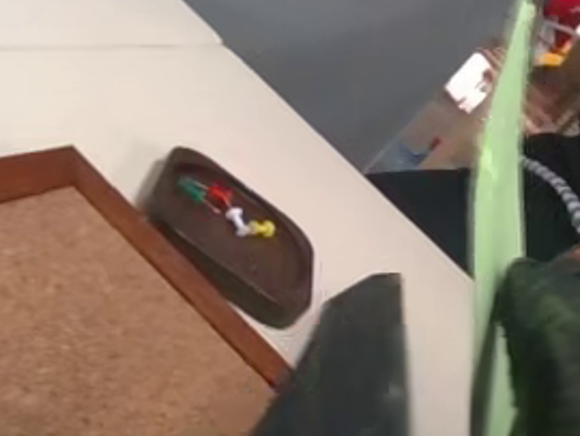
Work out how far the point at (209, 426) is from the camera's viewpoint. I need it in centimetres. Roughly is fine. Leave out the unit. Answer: 29
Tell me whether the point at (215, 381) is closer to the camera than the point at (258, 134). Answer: yes
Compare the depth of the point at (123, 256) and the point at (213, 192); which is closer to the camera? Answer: point at (123, 256)
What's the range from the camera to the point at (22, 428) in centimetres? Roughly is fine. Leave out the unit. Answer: 23
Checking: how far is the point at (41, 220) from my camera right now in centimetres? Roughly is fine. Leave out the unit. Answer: 32
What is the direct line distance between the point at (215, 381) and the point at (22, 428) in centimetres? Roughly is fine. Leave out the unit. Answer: 9
